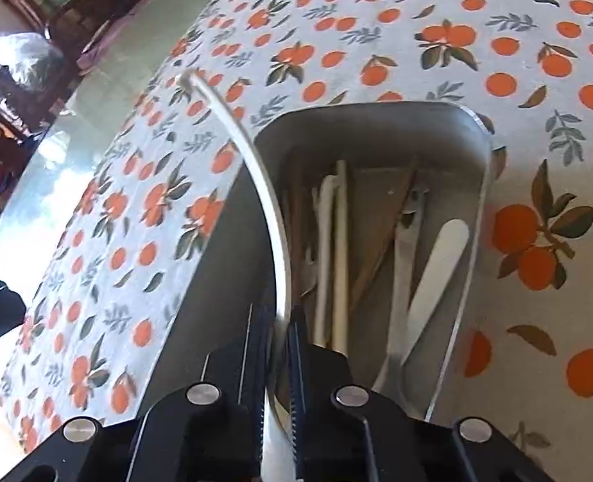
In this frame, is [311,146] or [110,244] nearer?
[311,146]

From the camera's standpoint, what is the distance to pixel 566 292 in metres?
0.14

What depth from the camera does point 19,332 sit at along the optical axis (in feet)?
1.19

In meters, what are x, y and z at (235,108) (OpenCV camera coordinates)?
(-0.053, -0.116, 0.330)

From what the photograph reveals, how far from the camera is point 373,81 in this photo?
0.26 metres

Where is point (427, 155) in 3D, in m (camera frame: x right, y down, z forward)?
(0.067, -0.043, 0.190)

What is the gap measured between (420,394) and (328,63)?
253 millimetres

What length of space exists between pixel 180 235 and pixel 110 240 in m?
0.10

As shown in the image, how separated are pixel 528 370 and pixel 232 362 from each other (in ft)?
0.41

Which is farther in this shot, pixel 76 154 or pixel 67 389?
pixel 76 154

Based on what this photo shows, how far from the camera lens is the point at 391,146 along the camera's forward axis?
19.5 cm

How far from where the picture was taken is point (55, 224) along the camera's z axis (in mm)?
428

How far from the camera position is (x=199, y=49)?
0.44m

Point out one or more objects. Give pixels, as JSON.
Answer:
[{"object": "white ceramic spoon", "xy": [260, 174]}, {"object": "metal tray", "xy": [475, 238]}]

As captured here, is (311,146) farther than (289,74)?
No

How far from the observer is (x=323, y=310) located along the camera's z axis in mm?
194

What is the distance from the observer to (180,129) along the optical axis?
1.193 ft

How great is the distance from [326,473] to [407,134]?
157 mm
